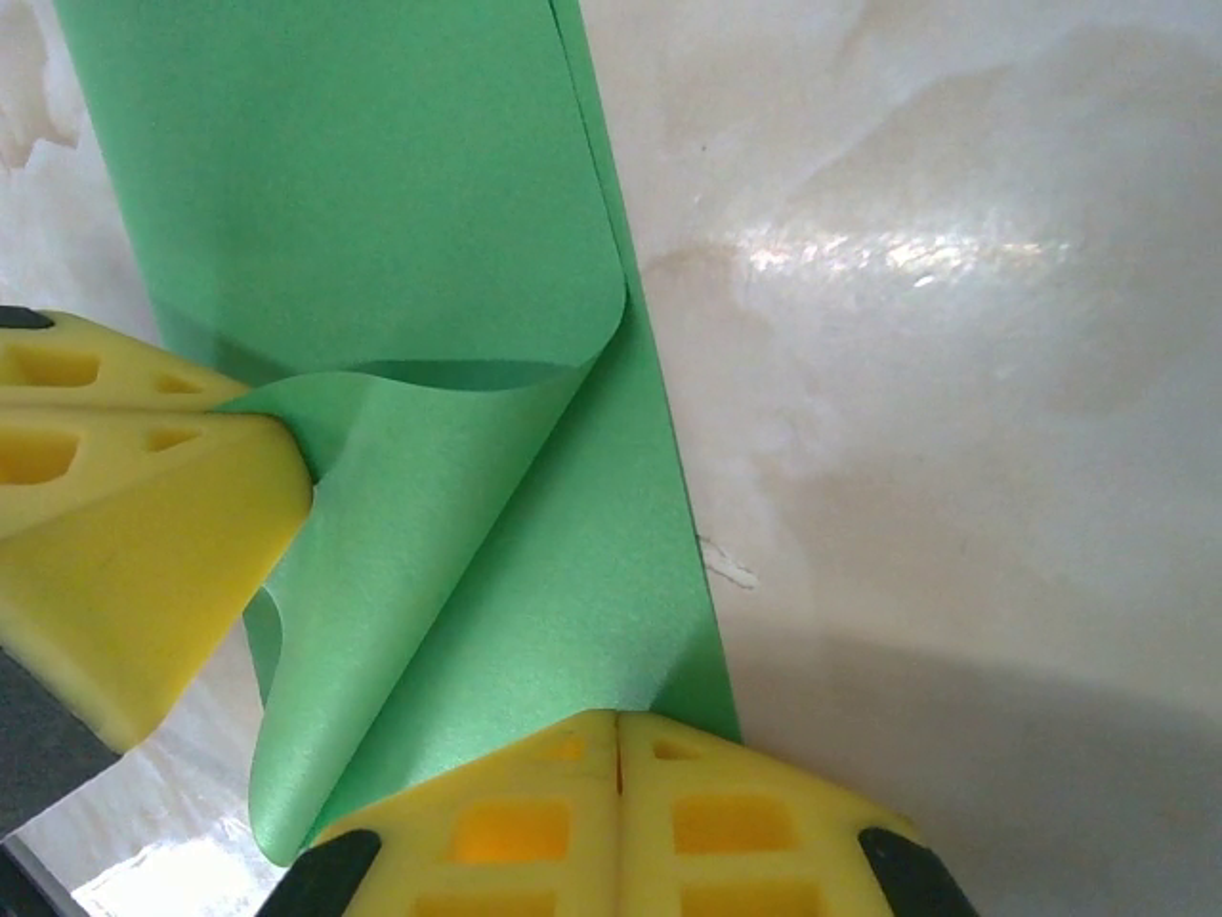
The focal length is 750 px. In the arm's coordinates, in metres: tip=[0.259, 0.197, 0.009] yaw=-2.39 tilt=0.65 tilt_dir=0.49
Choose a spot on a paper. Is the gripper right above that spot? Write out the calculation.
Paper: pixel (516, 554)
Going straight down, the gripper lands at: (622, 745)
Error right in the image ≈ -0.014 m
Error up in the image ≈ 0.024 m
Image right, in the arm's axes = (cos(yaw), sin(yaw)) = (cos(-2.39), sin(-2.39)) = (-0.731, -0.683)
Image up, in the arm's axes = (-sin(yaw), cos(yaw)) = (0.683, -0.731)
Move = error right · image right + error up · image up = -0.014 · (-0.731, -0.683) + 0.024 · (0.683, -0.731) = (0.027, -0.008) m
New position = tip + move = (0.259, 0.197) + (0.027, -0.008) = (0.286, 0.189) m
Length of the move = √(0.027² + (-0.008)²) = 0.028 m
Lined up (within 0.02 m)? 0.028 ≥ 0.02, so no
